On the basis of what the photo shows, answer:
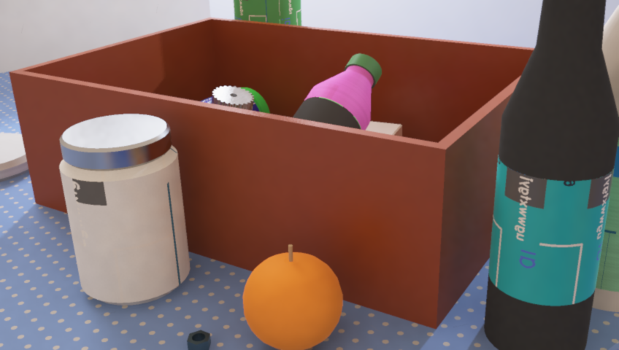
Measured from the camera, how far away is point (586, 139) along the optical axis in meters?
0.346

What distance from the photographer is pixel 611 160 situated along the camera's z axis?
35.9cm

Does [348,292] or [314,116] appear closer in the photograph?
[348,292]

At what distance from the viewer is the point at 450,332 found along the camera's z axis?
430mm

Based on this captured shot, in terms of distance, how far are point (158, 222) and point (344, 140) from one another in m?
0.132

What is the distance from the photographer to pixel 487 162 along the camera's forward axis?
1.512 ft

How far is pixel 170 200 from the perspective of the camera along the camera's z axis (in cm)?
45.4

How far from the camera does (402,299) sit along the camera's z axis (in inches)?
17.30

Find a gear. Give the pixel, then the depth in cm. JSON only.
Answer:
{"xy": [233, 98], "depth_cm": 65.3}

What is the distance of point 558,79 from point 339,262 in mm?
184

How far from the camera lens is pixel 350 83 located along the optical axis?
1.854ft

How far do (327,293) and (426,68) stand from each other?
0.319 metres

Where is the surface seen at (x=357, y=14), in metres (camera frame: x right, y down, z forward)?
(0.194, -0.649, 2.827)

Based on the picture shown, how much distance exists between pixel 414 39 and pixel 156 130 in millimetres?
295

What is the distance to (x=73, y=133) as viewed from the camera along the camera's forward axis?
44.8 centimetres

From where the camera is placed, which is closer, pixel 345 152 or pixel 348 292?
pixel 345 152

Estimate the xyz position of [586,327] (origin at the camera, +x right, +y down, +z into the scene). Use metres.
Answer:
(0.160, 0.088, 0.402)
